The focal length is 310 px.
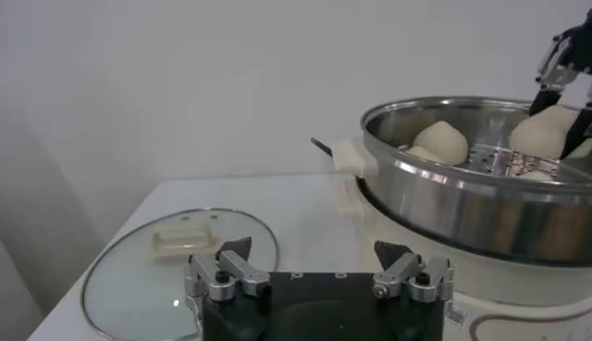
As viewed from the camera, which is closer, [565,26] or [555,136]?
[555,136]

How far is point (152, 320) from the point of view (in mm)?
382

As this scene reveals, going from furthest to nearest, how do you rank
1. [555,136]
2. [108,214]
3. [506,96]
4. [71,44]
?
[108,214]
[506,96]
[71,44]
[555,136]

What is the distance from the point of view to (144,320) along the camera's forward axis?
0.383 m

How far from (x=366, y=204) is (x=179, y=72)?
0.474m

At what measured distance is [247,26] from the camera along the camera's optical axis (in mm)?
572

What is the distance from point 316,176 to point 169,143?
1.117 feet

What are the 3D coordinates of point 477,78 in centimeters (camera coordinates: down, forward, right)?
(-19.6, 63.7, 37.9)

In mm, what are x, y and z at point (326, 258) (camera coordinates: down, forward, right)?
(137, 484, 45)

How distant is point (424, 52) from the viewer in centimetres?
60.7

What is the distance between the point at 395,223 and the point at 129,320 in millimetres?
350

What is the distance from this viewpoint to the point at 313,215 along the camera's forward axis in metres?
0.585

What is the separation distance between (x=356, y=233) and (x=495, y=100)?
0.973ft

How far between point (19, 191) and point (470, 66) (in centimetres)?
104.4

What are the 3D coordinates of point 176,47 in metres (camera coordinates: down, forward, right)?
(-0.238, 0.585, -0.235)

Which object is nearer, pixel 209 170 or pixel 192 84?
pixel 192 84

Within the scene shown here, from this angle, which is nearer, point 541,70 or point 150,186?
point 541,70

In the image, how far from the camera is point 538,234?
232 millimetres

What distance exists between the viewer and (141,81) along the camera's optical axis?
61.0cm

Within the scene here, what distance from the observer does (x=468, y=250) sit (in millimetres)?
256

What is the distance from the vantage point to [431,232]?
275mm

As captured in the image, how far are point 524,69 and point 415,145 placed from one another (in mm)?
415

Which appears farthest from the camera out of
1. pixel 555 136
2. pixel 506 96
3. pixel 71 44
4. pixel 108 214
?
pixel 108 214
